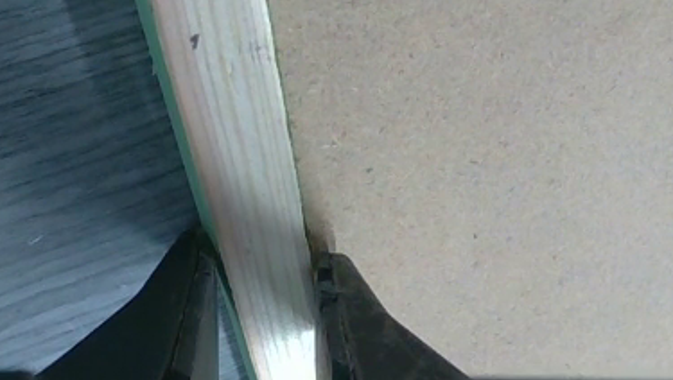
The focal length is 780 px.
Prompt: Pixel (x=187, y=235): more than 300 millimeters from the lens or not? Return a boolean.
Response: false

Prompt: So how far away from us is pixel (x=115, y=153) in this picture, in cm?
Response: 13.0 centimeters

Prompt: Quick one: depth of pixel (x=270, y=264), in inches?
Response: 5.5 inches

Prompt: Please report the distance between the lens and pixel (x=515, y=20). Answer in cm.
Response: 13.7 centimeters

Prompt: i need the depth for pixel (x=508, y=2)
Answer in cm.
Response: 13.4 centimeters

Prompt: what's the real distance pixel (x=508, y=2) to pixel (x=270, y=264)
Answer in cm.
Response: 6.2 centimeters

